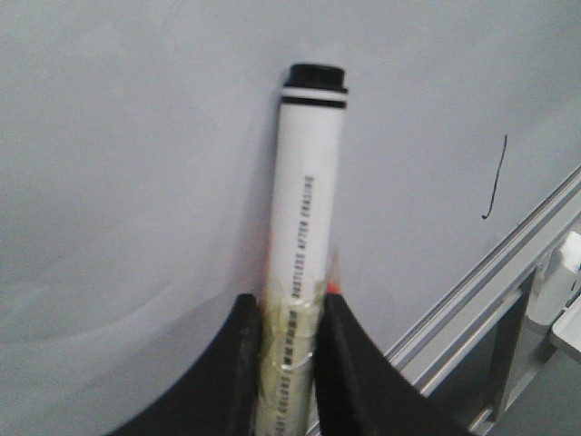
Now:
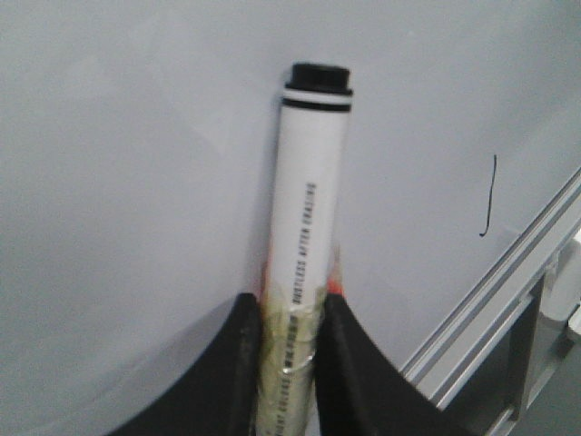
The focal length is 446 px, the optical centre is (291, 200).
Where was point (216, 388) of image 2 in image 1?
on the gripper
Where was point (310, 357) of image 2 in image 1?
moved
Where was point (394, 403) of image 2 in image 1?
on the gripper
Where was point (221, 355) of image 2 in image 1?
on the gripper
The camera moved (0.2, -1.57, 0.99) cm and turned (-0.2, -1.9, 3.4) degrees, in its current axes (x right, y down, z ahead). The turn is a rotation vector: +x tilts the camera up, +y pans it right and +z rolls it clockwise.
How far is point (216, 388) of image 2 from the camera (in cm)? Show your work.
Match in image 1: it moves with the camera, so can't triangulate
Depth ≈ 7.3 cm
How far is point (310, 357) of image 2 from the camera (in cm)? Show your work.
Match in image 1: it moved, so can't triangulate
Depth ≈ 10.5 cm
